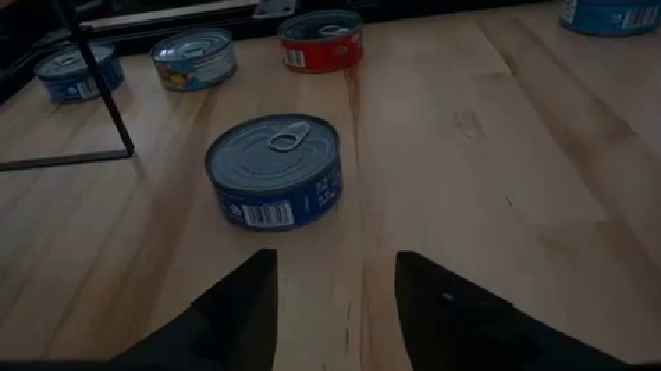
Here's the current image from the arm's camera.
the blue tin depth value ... 264mm
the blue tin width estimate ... 78mm
